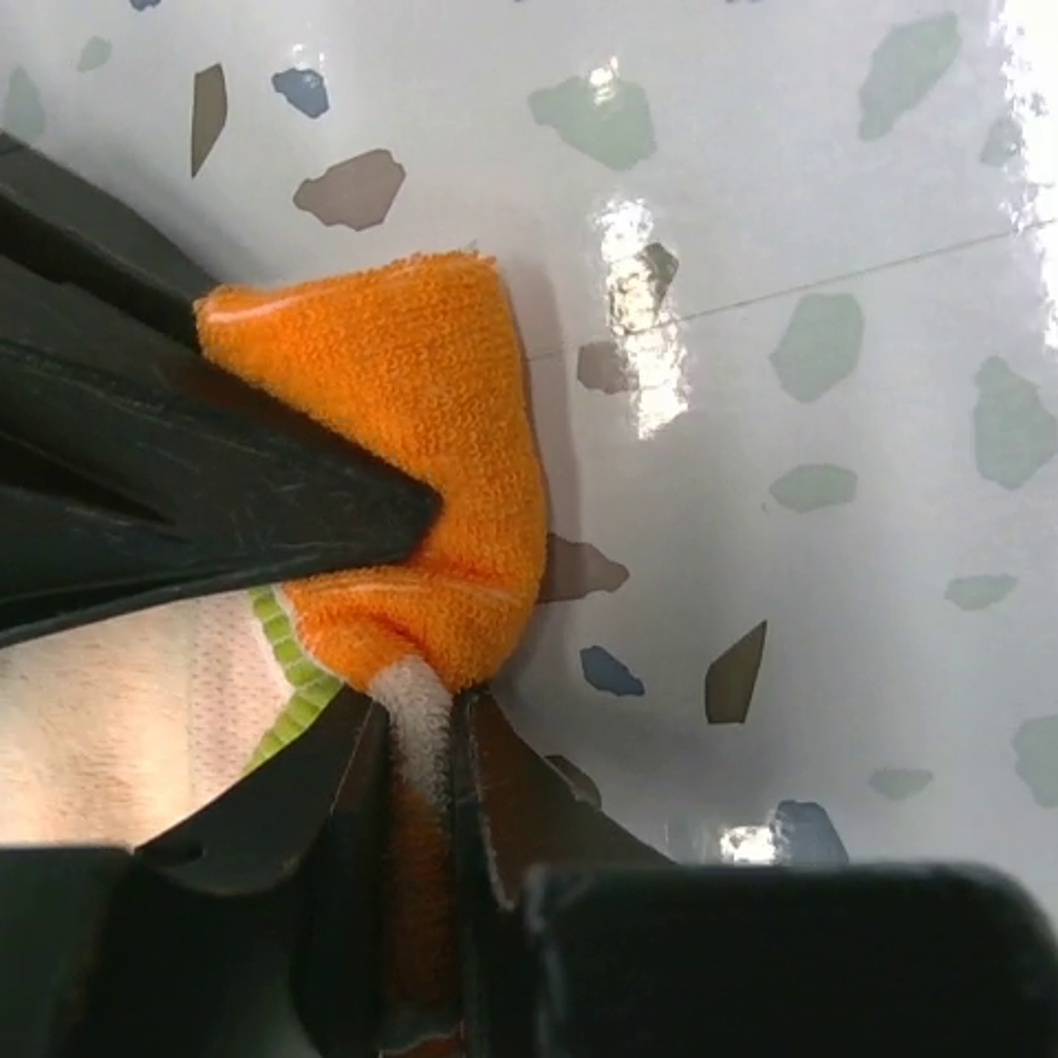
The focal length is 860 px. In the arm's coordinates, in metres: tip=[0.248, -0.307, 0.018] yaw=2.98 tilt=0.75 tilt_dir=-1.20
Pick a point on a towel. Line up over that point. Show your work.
Towel: pixel (100, 732)
Spot straight below the gripper: (444, 665)
Offset right in the image ~ -0.078 m
Offset up in the image ~ -0.026 m
Image right, in the arm's axes = (cos(yaw), sin(yaw)) = (cos(2.98), sin(2.98)) = (-0.987, 0.161)
Image up, in the arm's axes = (-sin(yaw), cos(yaw)) = (-0.161, -0.987)
Move = offset right * image right + offset up * image up = -0.078 * (-0.987, 0.161) + (-0.026) * (-0.161, -0.987) = (0.081, 0.013) m
Goal = tip + move = (0.248, -0.307) + (0.081, 0.013) = (0.329, -0.294) m
Distance to move = sqrt(0.081**2 + 0.013**2) = 0.082 m
Lined up before the move (within 0.02 m)? 0.082 >= 0.02, so no
